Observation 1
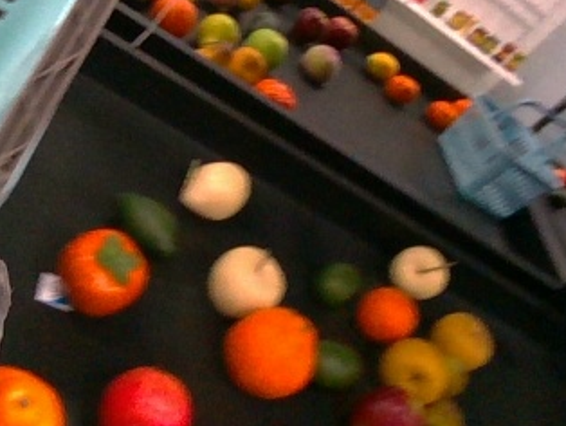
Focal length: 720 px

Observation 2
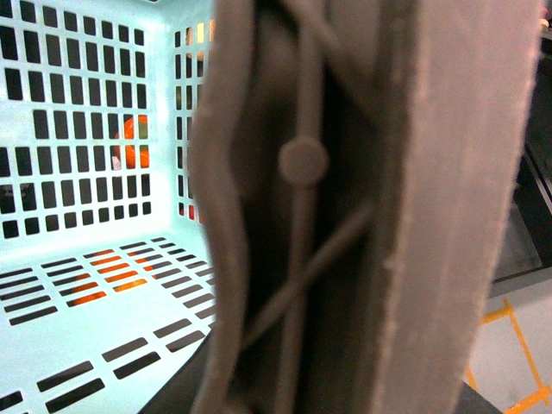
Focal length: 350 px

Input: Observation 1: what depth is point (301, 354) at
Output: ~78.9 cm
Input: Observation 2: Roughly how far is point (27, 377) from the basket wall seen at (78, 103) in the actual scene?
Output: ~19.4 cm
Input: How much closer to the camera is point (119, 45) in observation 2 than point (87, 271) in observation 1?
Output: 42.1 cm
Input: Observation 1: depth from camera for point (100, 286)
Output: ~69.7 cm
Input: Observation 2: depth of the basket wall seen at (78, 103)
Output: ~26.5 cm
